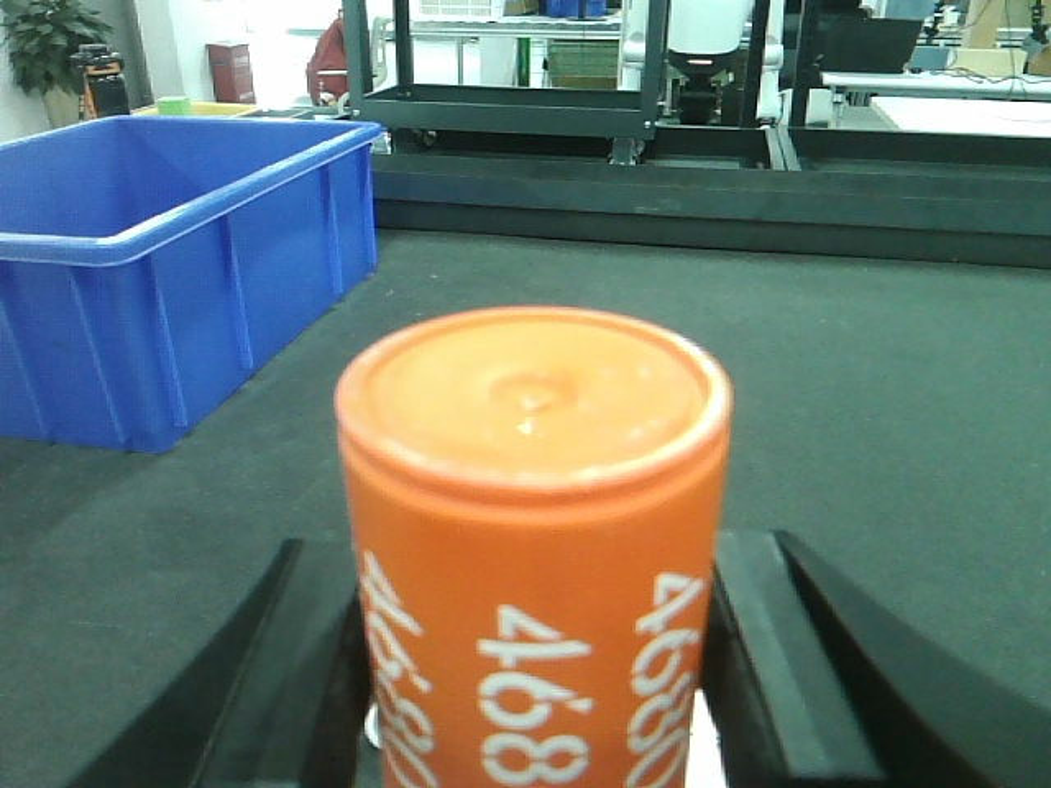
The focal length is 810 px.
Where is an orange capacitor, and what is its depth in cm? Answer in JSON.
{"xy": [534, 493], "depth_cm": 7.4}
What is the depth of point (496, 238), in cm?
109.1
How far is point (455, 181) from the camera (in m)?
1.089
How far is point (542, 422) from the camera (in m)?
0.083
